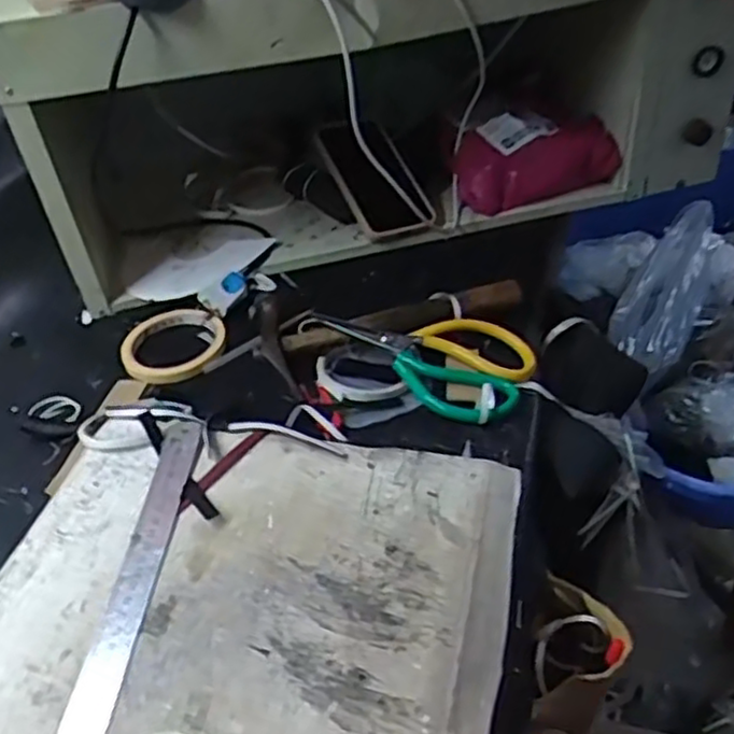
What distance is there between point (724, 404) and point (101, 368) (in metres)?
0.62

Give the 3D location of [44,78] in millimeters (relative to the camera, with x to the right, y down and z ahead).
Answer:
(-253, -227, 599)

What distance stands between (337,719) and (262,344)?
339 millimetres

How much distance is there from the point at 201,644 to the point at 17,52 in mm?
460

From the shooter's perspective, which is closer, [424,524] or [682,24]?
[424,524]

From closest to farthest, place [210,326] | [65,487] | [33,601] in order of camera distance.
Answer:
[33,601]
[65,487]
[210,326]

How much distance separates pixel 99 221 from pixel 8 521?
0.29m

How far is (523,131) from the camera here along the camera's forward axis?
777 millimetres

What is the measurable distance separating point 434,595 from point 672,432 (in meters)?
0.47

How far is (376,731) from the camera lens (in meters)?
0.40

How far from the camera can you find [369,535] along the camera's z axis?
1.603 feet

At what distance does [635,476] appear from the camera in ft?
2.09

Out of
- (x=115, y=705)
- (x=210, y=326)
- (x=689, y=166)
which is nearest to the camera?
(x=115, y=705)

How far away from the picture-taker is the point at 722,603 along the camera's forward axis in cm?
110.2

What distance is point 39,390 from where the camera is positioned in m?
0.67

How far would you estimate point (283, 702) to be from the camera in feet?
1.35

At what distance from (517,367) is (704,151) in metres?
0.34

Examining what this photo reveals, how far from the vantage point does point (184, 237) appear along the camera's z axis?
82.3cm

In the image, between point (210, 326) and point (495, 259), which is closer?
point (210, 326)

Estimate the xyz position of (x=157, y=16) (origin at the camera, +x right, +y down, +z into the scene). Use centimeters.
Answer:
(-16.2, -27.0, 58.8)

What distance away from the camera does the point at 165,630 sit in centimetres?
45.2

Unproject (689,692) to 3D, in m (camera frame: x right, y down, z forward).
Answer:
(0.446, 0.450, 1.053)
